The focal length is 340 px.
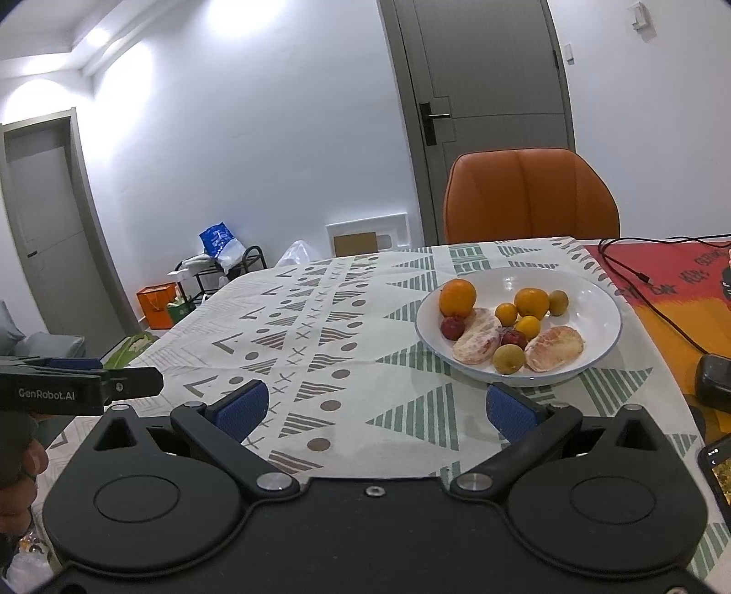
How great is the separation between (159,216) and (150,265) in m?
0.445

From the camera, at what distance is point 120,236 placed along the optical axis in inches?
86.00

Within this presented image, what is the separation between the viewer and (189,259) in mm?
2008

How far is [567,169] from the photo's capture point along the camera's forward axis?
750 mm

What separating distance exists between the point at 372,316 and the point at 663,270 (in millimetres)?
463

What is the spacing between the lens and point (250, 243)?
2054 mm

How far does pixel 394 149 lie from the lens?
166.6cm

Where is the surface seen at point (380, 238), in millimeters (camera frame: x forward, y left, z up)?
(1871, -28, 348)

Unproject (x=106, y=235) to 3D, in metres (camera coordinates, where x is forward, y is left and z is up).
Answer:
(2.102, 2.199, 0.543)

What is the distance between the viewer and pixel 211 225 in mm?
2036

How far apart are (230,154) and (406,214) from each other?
1.134m

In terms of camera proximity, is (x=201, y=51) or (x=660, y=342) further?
(x=201, y=51)

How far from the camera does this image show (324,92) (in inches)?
61.86

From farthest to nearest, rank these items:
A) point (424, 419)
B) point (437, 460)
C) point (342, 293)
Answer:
point (342, 293) → point (424, 419) → point (437, 460)

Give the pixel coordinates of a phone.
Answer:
[716,471]

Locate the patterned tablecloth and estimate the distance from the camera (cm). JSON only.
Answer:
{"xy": [347, 338], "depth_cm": 39.8}

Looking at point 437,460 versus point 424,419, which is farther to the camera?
point 424,419

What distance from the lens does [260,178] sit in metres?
1.850

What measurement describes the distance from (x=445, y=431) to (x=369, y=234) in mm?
1684
